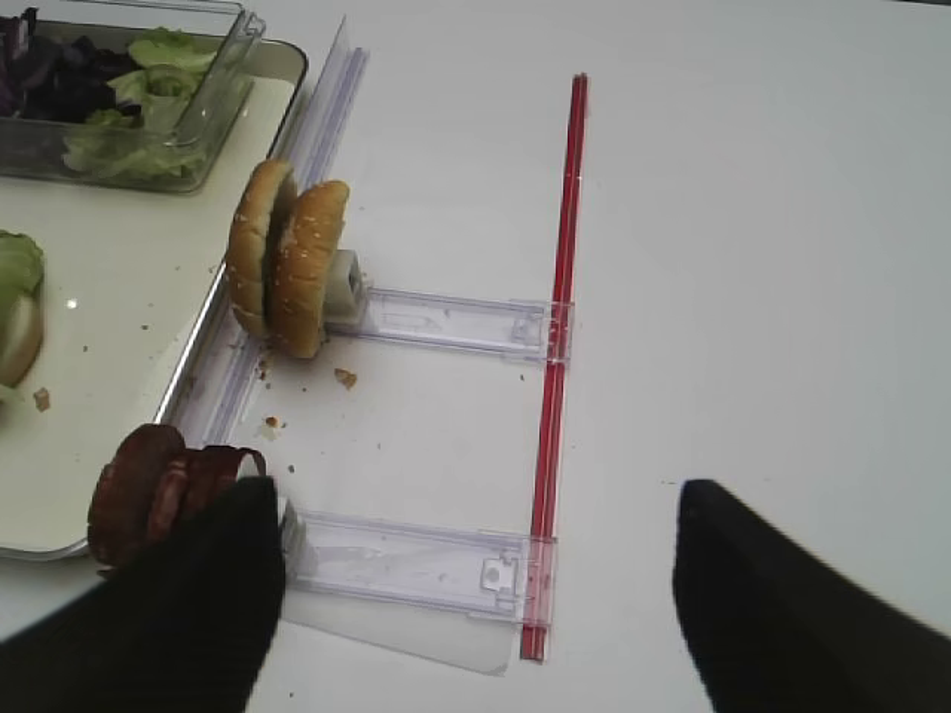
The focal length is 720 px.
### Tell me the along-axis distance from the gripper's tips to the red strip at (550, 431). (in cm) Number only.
22

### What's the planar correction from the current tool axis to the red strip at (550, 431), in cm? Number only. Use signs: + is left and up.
[-4, -11]

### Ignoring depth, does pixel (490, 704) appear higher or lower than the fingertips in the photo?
lower

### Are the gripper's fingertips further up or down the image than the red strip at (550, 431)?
down

